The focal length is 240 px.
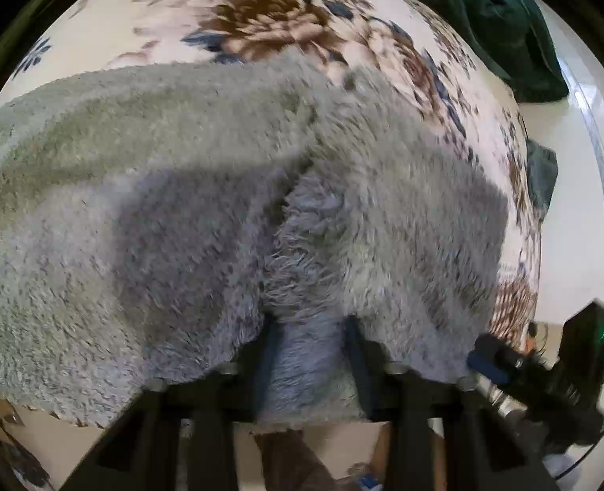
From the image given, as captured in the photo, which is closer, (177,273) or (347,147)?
(177,273)

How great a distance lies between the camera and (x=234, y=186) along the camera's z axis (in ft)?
0.42

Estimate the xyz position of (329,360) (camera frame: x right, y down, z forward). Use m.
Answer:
(0.017, 0.071, 0.133)

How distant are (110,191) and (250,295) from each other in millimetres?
100

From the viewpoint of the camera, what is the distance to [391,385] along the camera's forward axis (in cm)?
7.2

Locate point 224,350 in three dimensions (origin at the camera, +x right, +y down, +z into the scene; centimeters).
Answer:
(-4.4, 5.9, 12.0)

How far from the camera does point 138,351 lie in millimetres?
100

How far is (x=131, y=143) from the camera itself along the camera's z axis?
0.10m

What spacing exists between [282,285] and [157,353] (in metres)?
0.08

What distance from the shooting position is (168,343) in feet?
0.36

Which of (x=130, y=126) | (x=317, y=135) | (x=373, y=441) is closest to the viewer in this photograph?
(x=130, y=126)

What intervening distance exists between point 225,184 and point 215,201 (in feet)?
0.04

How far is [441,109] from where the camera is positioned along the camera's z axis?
25.3 cm

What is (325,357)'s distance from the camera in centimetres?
13.3

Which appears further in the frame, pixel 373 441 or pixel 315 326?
pixel 373 441

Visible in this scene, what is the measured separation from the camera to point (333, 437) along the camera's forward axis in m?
0.77

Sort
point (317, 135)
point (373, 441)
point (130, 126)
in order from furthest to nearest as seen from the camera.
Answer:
point (373, 441) > point (317, 135) > point (130, 126)

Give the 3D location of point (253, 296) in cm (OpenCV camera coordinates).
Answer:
(-2.7, 2.8, 12.9)

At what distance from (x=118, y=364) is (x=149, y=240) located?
0.244ft

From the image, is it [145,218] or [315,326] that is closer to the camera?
[145,218]

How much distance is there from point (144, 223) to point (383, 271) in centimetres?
14.4

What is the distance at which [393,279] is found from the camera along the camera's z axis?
14.9 cm

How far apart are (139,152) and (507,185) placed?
0.58 m
